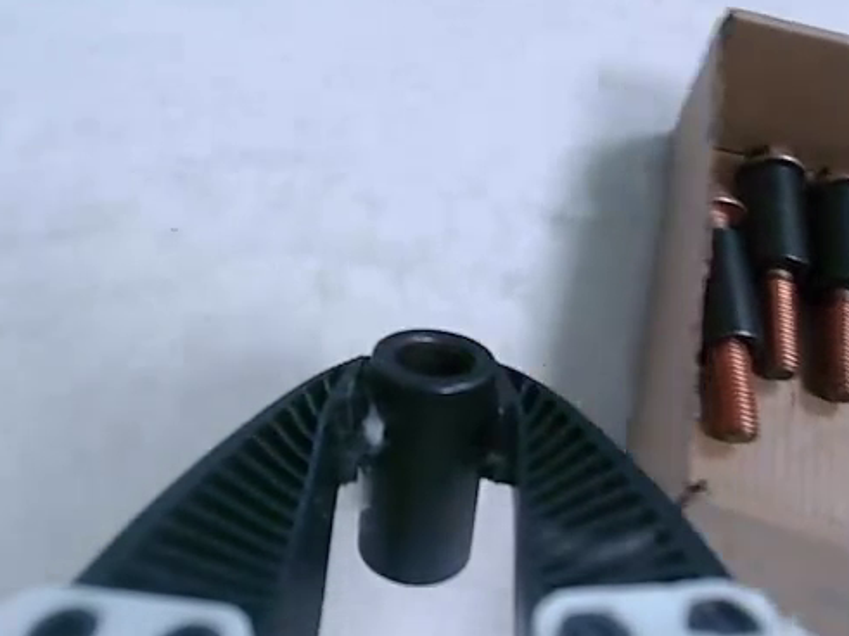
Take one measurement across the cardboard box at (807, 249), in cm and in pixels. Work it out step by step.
Real size ≈ 15.3 cm
Edges: (807, 28), (807, 624)
Size in pixels = 624 - 28 = 596 px
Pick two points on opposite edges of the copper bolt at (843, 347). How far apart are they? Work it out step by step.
Real size ≈ 3.2 cm
Edges: (840, 402), (847, 290)
Size in pixels = sqrt((847 - 840)^2 + (402 - 290)^2) = 112 px
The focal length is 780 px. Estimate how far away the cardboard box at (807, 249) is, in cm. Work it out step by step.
Depth = focal length * real size / size in pixels = 780 * 15.3 / 596 = 20.0 cm
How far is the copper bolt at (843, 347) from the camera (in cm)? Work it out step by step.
Depth = focal length * real size / size in pixels = 780 * 3.2 / 112 = 22.3 cm
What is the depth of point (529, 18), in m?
0.290
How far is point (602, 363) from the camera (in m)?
0.213
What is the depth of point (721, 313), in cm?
20.8
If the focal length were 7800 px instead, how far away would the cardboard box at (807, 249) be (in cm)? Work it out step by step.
Depth = focal length * real size / size in pixels = 7800 * 15.3 / 596 = 200.2 cm
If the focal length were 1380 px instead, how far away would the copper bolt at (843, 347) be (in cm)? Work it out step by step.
Depth = focal length * real size / size in pixels = 1380 * 3.2 / 112 = 39.4 cm
